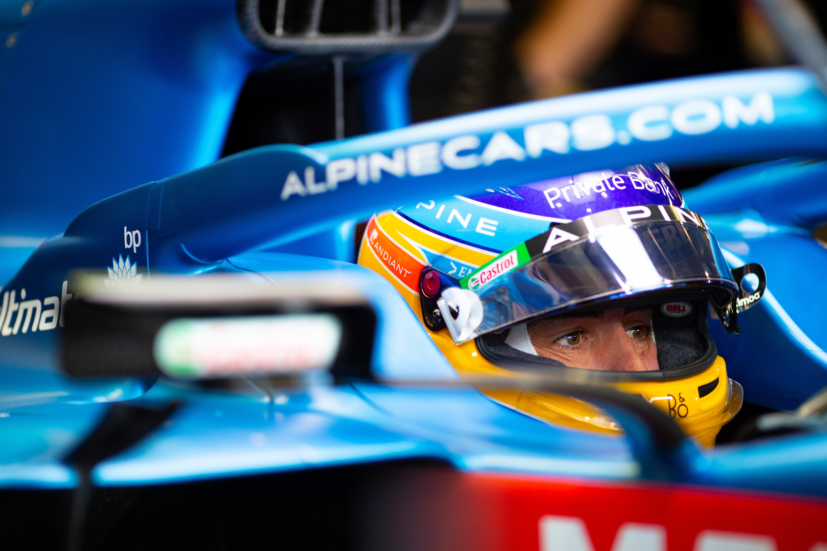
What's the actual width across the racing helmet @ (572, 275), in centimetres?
20.5 centimetres.
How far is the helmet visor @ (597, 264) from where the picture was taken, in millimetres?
808 millimetres.
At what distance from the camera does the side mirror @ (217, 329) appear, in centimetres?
62.7 centimetres.
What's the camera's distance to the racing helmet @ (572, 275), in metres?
0.806 metres.
